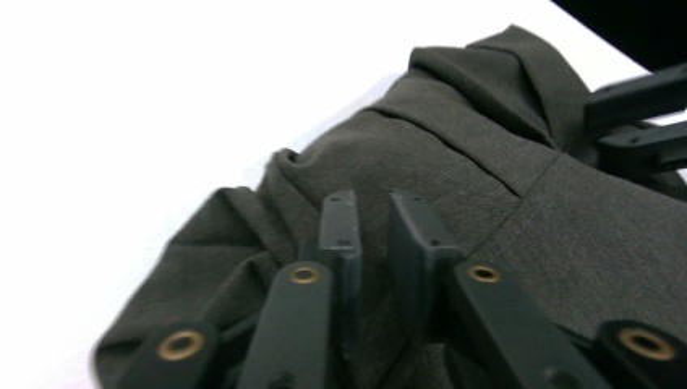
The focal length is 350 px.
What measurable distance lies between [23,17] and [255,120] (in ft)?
0.461

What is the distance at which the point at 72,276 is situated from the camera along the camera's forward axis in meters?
0.145

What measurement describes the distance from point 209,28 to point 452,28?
0.683 feet

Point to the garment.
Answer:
[454,162]

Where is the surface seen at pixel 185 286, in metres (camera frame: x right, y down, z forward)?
(-0.046, 0.026, 0.101)

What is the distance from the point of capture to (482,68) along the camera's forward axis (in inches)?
8.63

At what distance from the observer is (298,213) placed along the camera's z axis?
0.409ft

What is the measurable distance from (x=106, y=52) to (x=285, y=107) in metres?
0.107

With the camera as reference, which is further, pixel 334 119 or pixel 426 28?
pixel 426 28

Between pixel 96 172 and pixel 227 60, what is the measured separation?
0.104 m

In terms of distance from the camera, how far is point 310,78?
0.776 ft

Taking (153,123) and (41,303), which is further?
(153,123)

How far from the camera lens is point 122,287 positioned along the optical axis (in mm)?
148

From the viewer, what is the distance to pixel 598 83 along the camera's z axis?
0.336 m

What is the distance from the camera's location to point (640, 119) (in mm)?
185

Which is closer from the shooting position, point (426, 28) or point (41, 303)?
point (41, 303)

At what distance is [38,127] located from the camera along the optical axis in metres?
0.170

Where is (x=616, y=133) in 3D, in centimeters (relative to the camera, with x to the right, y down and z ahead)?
(15.0, -3.4, 19.1)
